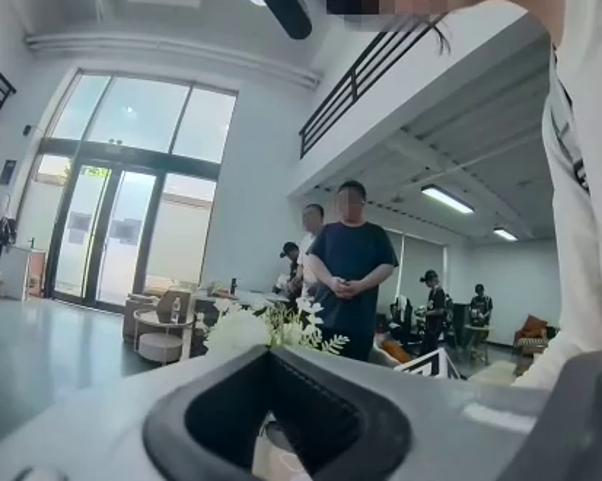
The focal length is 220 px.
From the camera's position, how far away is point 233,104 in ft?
11.768

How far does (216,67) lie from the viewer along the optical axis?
10.303ft

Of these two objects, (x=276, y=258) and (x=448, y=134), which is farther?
(x=276, y=258)

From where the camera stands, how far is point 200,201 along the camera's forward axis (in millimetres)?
3234

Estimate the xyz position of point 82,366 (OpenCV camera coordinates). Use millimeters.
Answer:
(-1704, 1060, 1100)

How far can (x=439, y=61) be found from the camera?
3.557ft

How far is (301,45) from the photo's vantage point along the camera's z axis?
3095 mm

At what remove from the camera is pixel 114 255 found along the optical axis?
2625 millimetres

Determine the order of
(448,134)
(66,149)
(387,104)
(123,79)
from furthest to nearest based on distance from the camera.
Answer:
1. (123,79)
2. (66,149)
3. (448,134)
4. (387,104)

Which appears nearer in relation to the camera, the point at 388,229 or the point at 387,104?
the point at 387,104

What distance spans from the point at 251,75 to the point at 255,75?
0.277ft

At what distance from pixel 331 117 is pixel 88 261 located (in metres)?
4.207

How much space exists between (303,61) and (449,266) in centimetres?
554.6

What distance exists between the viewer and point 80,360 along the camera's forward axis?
45.64 inches

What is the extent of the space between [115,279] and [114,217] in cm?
97.2

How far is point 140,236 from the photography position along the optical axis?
280.8 cm

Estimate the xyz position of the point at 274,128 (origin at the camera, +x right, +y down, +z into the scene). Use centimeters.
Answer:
(-41.0, -192.9, 351.7)

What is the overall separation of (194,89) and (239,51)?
1109 mm

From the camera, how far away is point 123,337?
1844 millimetres

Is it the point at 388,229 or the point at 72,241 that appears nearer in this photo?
the point at 72,241

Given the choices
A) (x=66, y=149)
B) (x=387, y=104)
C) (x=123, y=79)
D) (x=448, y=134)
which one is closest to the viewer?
(x=387, y=104)

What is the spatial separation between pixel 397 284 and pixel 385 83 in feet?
12.679

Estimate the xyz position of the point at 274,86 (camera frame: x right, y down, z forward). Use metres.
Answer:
(-0.406, -2.884, 3.582)
